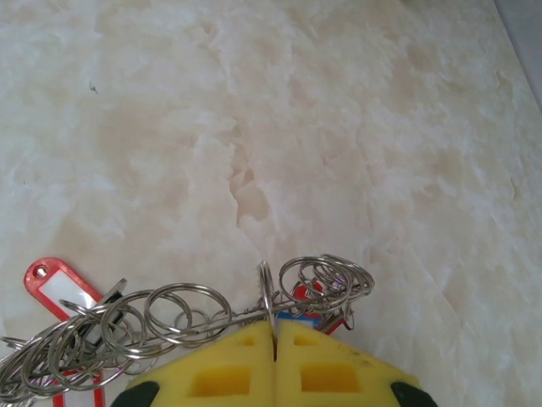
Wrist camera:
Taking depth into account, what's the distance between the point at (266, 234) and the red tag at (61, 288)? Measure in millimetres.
128 mm.
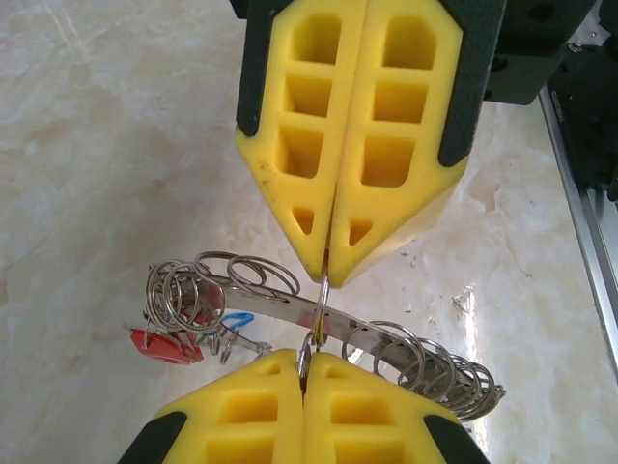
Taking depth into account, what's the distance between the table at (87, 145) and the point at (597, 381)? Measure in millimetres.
452 mm.
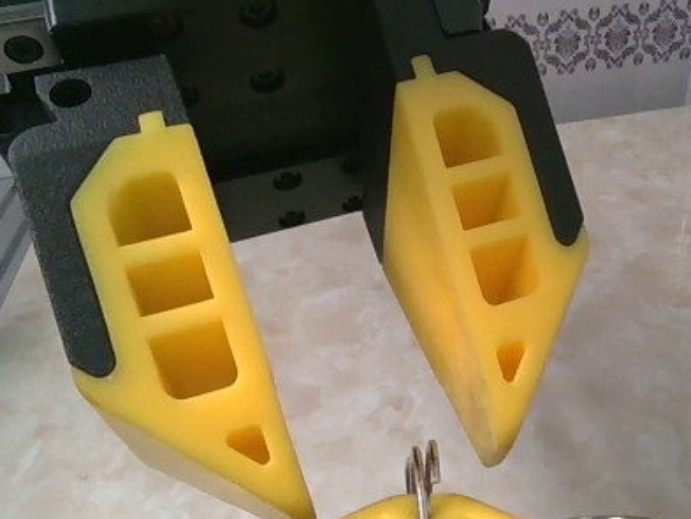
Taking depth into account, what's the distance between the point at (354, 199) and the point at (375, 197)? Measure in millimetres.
17 mm.
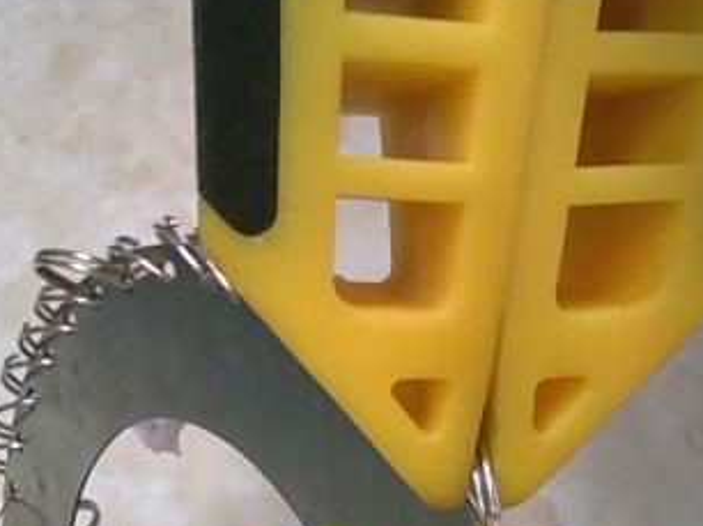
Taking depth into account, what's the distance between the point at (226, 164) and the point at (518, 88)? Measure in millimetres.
23 mm.
